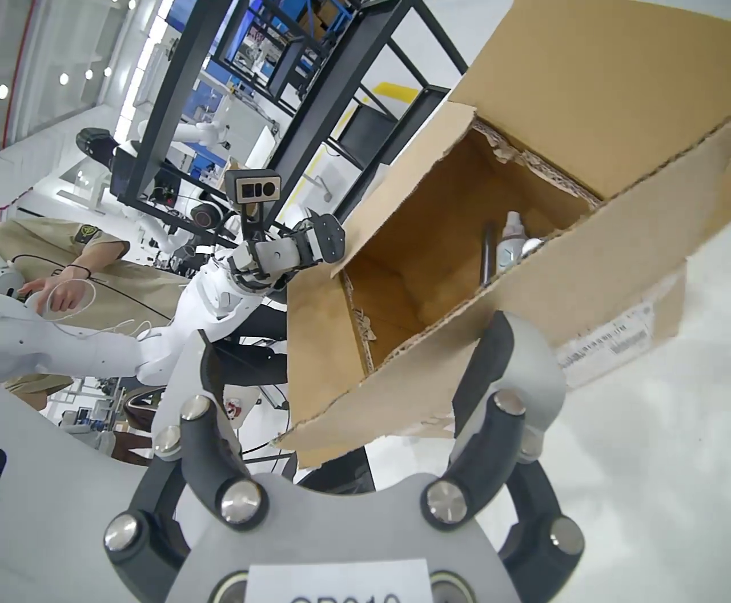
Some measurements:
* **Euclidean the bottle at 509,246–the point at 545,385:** 12.4 in
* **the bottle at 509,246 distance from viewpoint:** 13.4 in
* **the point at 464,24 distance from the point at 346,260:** 89.0 in
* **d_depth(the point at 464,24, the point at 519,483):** 60.6 in
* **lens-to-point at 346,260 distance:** 13.8 in
